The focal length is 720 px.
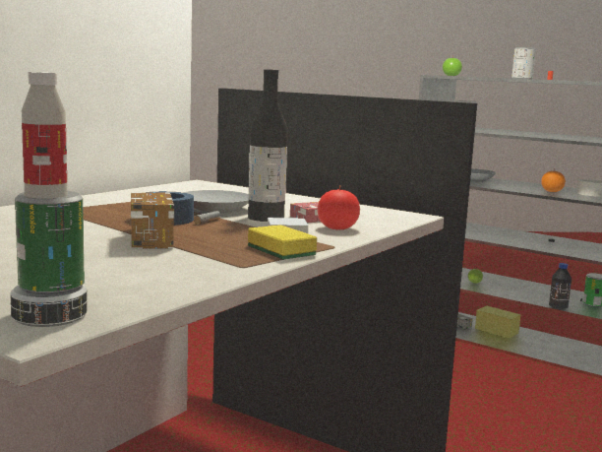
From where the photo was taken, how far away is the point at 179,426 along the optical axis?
6.750ft

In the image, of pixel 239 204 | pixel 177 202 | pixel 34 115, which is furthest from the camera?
pixel 239 204

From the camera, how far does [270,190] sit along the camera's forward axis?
4.764 ft

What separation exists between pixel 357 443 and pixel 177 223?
89.7cm

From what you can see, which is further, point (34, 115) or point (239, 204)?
point (239, 204)

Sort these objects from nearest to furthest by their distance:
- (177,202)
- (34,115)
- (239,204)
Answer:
1. (34,115)
2. (177,202)
3. (239,204)

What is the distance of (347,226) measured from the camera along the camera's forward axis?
139.3 cm

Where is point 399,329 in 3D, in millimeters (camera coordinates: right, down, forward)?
(249, 260, 1816)

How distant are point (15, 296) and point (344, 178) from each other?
1128 mm

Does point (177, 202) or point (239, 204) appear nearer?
point (177, 202)

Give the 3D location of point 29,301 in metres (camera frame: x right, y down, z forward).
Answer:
(-0.305, 0.085, 0.812)

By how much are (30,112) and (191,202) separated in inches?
24.80

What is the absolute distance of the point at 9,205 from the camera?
155.8 centimetres

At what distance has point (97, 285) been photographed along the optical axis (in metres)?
0.99

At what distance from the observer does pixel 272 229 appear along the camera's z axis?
1231 mm

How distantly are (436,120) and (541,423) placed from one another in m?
1.05

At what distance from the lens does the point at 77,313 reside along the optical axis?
2.751ft

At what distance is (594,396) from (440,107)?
127.2 cm

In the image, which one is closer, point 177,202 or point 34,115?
point 34,115

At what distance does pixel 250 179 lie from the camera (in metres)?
1.47

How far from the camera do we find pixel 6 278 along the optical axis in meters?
1.00

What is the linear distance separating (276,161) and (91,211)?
1.292ft

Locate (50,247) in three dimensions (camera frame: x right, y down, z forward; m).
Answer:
(-0.280, 0.024, 0.810)
